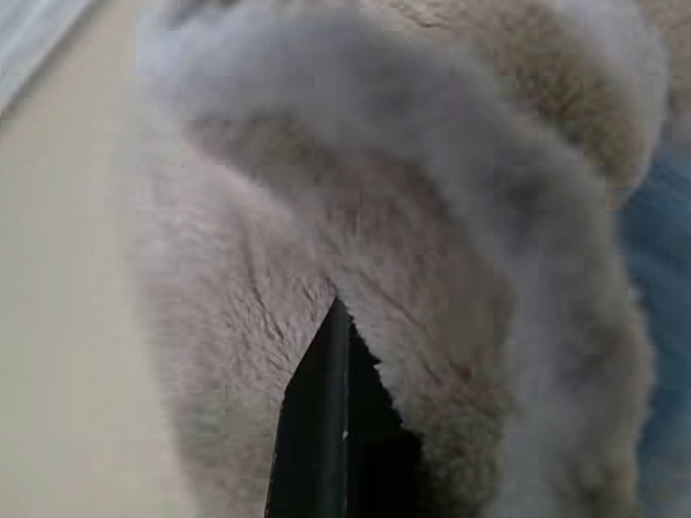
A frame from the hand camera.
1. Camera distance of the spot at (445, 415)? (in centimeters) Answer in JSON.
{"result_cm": 6.7}
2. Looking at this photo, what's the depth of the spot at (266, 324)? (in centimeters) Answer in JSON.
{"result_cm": 9.4}
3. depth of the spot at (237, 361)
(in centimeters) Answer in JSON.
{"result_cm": 10.0}
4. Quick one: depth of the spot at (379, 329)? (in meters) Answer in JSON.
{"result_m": 0.068}
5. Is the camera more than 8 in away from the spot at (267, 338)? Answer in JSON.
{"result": false}
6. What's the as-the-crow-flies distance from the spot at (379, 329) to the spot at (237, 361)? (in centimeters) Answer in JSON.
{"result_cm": 4.1}
